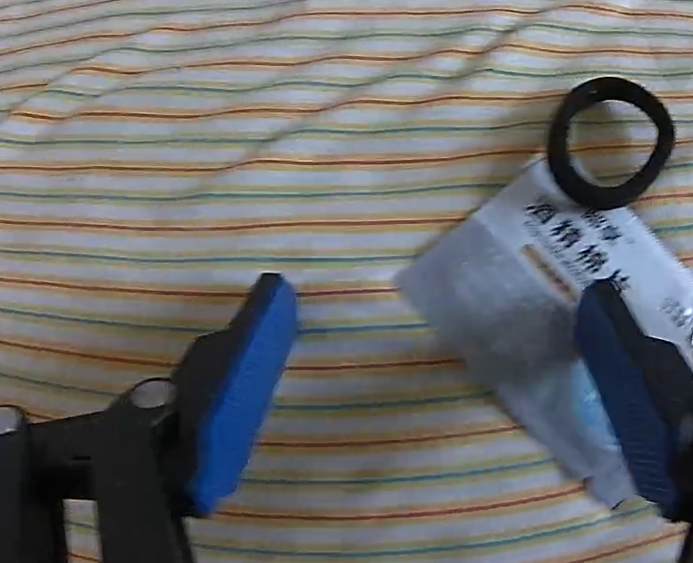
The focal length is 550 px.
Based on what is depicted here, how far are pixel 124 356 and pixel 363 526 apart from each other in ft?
0.224

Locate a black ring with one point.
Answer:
(617, 142)

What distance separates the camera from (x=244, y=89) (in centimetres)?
15.0

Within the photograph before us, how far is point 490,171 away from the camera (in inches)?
5.32

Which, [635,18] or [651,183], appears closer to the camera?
[651,183]

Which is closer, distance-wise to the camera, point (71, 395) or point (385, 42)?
point (71, 395)

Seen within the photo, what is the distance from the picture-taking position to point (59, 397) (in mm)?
128

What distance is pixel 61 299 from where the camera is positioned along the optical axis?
0.135m

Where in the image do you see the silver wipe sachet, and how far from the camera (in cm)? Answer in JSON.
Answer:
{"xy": [508, 316], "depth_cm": 12.3}

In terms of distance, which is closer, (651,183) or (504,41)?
(651,183)

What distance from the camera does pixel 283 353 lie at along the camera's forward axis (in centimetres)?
11.6

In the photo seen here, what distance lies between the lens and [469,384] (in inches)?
4.77

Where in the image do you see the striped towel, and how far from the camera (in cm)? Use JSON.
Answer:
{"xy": [249, 84], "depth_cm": 15.0}

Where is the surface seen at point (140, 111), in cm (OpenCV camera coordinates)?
(-6.2, -4.7, 15.0)

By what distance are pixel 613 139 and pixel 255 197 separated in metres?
0.097

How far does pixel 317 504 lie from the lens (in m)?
0.117

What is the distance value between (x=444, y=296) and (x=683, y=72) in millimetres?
105

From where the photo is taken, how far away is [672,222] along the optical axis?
12.6 centimetres

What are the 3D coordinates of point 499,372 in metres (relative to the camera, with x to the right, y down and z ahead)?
(0.034, 0.021, 0.121)

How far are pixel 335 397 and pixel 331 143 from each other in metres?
0.065
